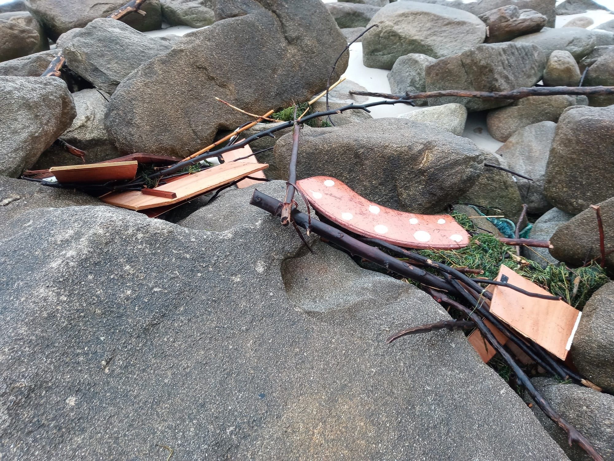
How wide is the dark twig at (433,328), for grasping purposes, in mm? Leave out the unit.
20
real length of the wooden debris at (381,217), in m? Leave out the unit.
0.624
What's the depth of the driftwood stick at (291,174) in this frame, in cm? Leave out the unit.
163.5
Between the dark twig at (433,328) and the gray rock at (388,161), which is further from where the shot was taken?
gray rock
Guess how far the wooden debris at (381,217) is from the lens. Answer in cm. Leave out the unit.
184.7
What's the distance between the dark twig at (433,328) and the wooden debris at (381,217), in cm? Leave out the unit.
54.8
